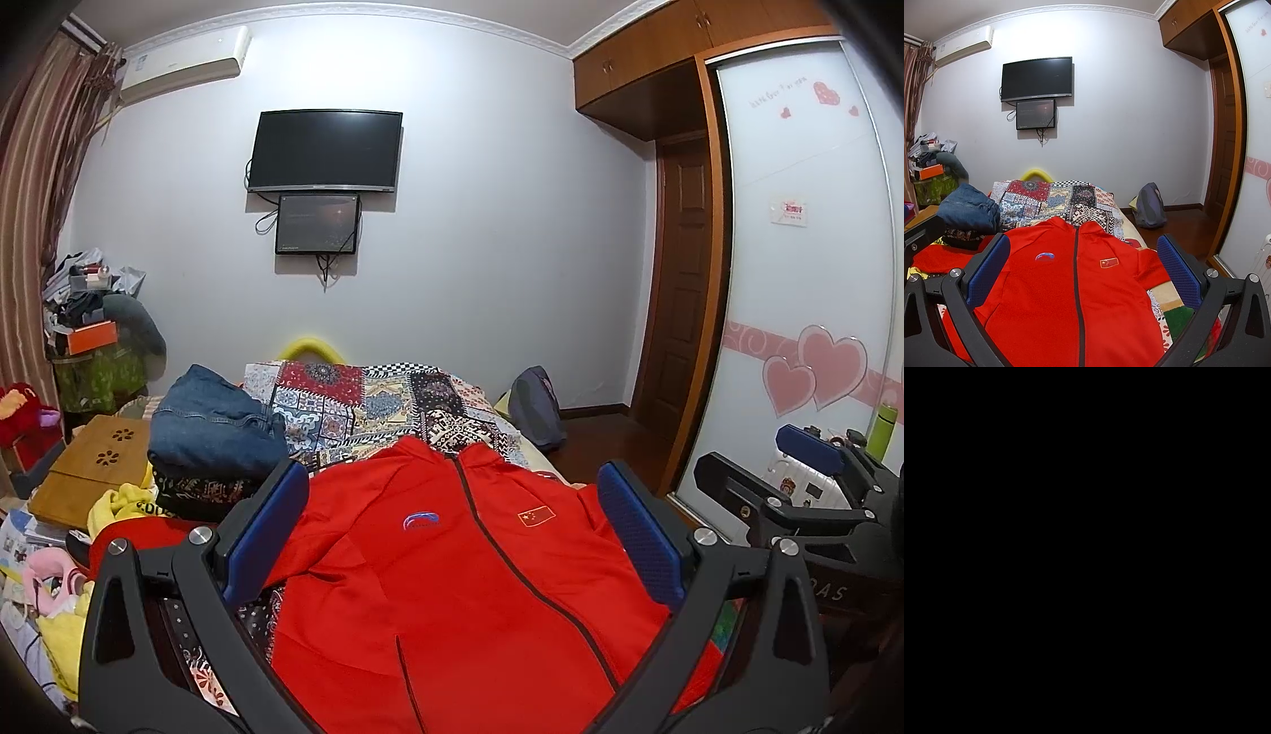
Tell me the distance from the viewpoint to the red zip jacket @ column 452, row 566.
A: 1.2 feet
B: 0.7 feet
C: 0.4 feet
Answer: A
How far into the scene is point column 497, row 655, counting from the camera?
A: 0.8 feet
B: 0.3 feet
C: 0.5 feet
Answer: A
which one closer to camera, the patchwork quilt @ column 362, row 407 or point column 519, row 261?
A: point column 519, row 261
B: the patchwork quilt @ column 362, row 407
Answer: B
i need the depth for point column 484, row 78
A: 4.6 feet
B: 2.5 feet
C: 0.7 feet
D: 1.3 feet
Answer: A
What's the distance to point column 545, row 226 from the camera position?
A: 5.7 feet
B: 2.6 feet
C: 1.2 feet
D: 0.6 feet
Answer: A
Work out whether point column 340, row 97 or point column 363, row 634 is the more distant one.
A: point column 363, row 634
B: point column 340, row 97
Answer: B
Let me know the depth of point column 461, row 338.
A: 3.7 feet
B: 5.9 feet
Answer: B
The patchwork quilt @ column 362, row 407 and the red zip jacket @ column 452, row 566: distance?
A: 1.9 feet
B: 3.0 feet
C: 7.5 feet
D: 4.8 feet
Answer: A
